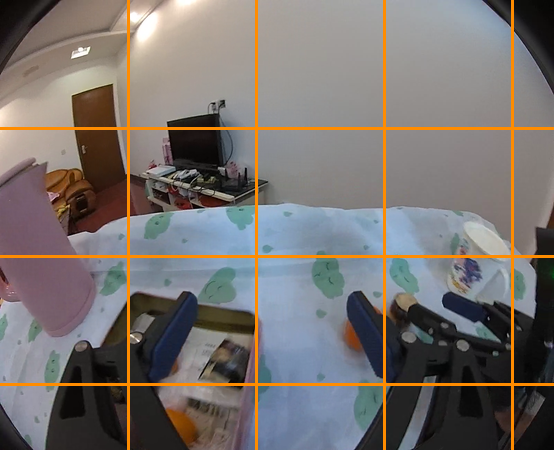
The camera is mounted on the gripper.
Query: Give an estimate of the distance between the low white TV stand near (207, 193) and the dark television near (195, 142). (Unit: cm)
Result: Estimated: 59 cm.
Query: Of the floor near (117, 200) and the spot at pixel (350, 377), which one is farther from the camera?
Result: The floor near (117, 200) is further away.
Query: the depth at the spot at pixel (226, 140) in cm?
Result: The spot at pixel (226, 140) sits about 159 cm away.
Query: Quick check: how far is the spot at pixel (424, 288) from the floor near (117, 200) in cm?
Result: Just about 351 cm.
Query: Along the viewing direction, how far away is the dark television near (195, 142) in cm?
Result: It's roughly 161 cm from the lens.
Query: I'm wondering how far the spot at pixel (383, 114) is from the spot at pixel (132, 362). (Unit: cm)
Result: My estimate is 127 cm.
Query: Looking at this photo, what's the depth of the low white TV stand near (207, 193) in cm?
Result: I'd say 141 cm.
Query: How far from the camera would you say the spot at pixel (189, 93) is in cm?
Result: The spot at pixel (189, 93) sits about 157 cm away.
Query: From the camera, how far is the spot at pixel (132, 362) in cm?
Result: Depth: 5 cm.
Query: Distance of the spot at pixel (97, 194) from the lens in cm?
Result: 288 cm, roughly.
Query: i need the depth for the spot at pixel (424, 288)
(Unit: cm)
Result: 24 cm from the camera.
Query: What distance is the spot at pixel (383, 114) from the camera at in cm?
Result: Somewhere near 88 cm.
